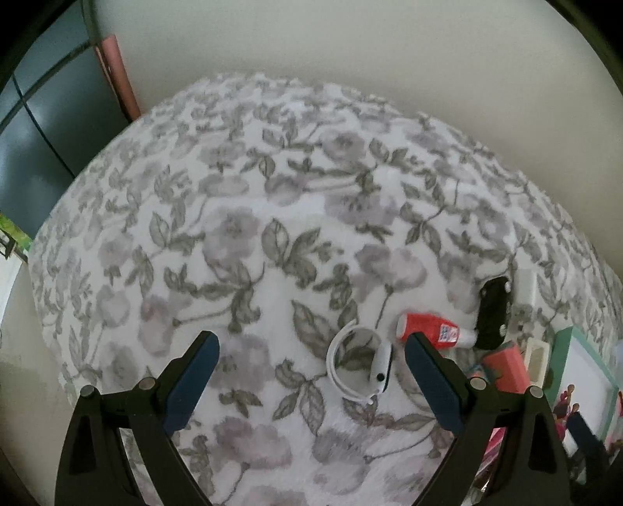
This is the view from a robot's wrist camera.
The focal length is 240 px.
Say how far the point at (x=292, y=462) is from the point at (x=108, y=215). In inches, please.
Estimated: 15.1 inches.

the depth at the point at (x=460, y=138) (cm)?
It's 30.2 centimeters away.

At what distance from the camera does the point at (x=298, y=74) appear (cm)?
41.0 centimeters from the camera.

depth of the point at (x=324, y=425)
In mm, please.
The point at (x=324, y=425) sits about 156 millimeters away.

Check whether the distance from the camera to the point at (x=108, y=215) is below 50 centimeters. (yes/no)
yes

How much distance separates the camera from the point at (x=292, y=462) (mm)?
I'd estimate 142 millimeters.

